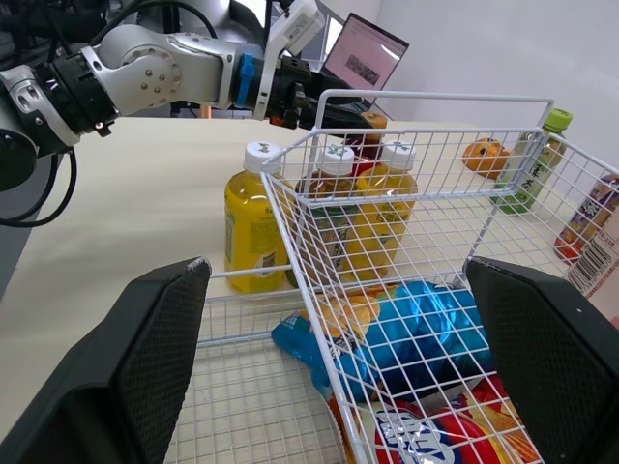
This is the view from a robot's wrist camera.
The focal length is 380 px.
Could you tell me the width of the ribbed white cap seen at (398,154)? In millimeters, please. about 28 millimeters
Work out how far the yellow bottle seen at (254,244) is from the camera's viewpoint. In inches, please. about 12.7 inches
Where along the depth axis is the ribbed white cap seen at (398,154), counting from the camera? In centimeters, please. about 32.7 centimeters
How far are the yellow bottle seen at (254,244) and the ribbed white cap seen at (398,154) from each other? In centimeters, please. about 14.6 centimeters
